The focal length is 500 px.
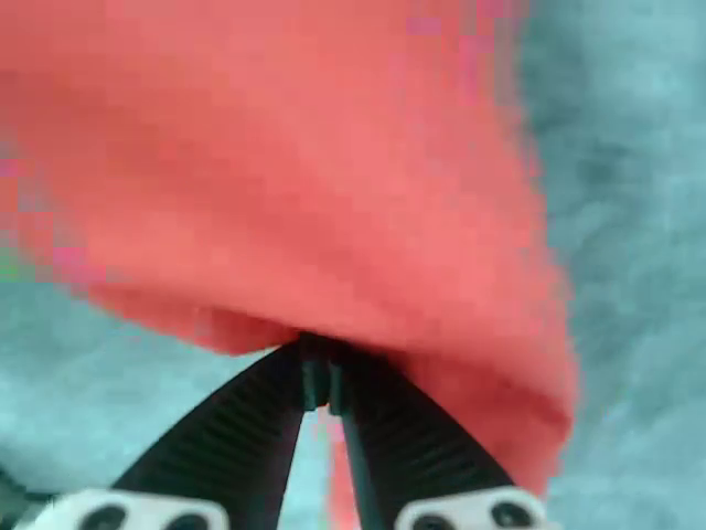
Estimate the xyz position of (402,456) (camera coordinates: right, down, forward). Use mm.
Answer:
(7, 34, 90)

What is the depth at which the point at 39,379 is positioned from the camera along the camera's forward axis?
0.533 ft

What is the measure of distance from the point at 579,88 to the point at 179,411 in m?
0.145

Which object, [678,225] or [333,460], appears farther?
[333,460]

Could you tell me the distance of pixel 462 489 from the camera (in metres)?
0.081

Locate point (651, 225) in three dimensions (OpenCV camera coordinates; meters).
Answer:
(0.055, -0.008, 0.096)

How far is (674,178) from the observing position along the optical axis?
90mm

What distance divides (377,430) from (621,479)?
95 millimetres

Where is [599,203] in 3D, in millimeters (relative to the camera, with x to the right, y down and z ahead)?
(45, -12, 95)

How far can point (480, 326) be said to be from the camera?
0.109m

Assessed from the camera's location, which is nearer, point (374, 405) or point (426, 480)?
point (426, 480)

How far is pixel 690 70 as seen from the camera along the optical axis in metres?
0.079

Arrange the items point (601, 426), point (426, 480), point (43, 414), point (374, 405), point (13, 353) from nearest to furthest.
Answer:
point (426, 480), point (374, 405), point (601, 426), point (13, 353), point (43, 414)

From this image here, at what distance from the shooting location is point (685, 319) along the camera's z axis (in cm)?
10.9

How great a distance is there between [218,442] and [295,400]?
0.075 ft

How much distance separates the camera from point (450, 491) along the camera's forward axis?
0.265ft

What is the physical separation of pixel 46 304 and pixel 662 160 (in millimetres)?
151

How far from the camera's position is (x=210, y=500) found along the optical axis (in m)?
0.078

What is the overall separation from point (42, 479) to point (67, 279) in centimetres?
13.6

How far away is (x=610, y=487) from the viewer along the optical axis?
151 millimetres

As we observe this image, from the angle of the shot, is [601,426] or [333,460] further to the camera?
[333,460]

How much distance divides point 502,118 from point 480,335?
4.7cm

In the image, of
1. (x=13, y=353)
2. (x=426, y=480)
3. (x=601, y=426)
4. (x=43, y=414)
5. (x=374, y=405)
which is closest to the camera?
(x=426, y=480)
